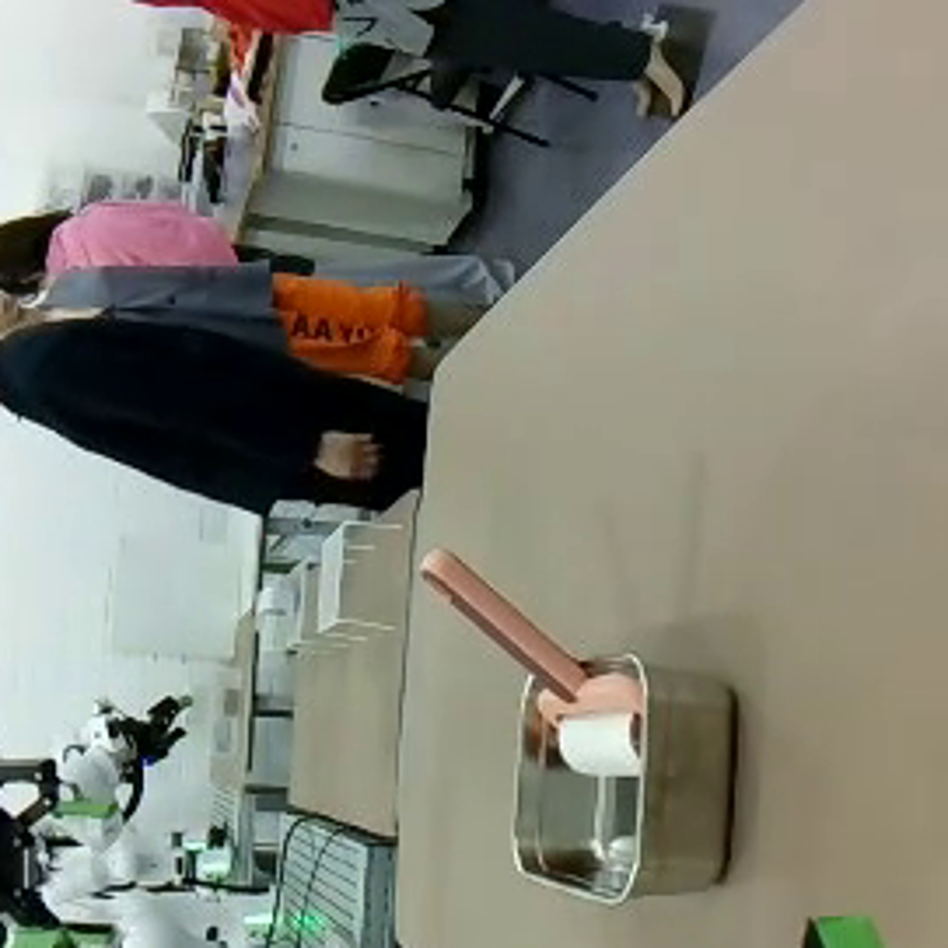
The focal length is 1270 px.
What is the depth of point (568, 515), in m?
0.893
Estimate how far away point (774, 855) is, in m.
0.584
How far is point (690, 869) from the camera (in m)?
0.617
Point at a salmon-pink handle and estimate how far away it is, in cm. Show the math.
Location: (449, 575)
Endpoints: (425, 556), (579, 688)
Size in the image = sqrt((579 - 425)^2 + (688 - 556)^2) = 203 px
Real size: about 10.9 cm
Depth = focal length * real size / size in the image = 1270 * 10.9 / 203 = 68.2 cm
